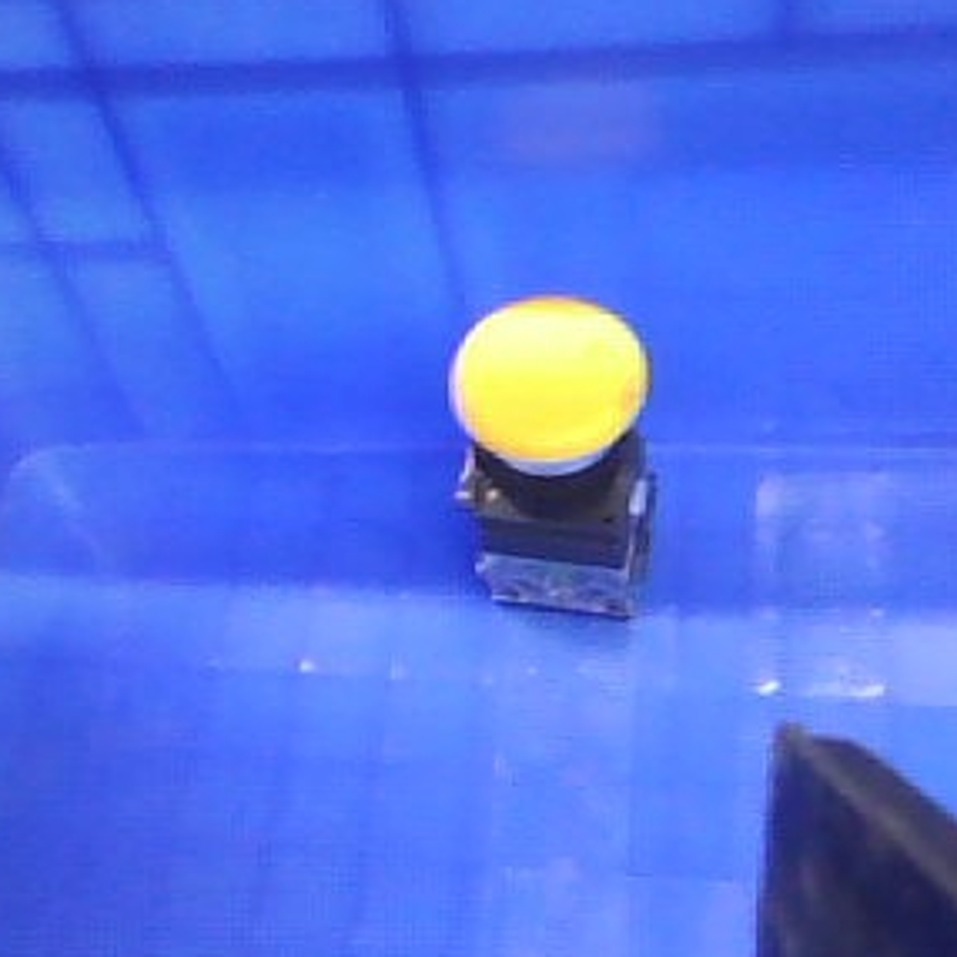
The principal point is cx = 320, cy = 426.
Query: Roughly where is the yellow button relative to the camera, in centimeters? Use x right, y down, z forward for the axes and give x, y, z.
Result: (4.5, -0.9, 32.6)
